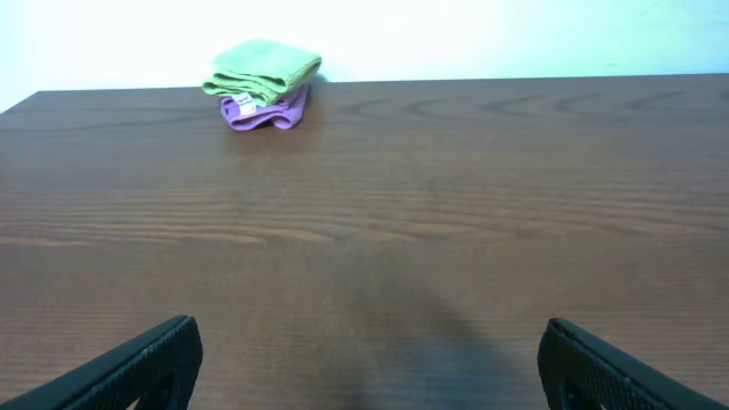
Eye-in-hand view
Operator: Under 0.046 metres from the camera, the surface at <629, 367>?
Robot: nope
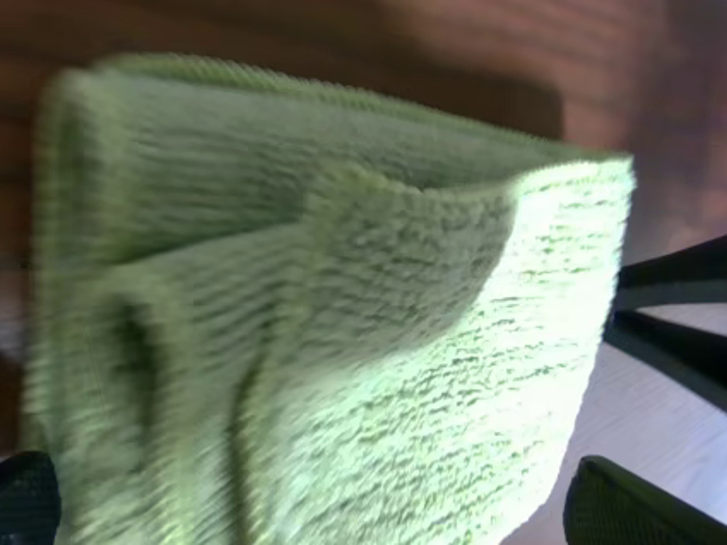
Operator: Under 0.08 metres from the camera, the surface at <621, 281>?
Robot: nope
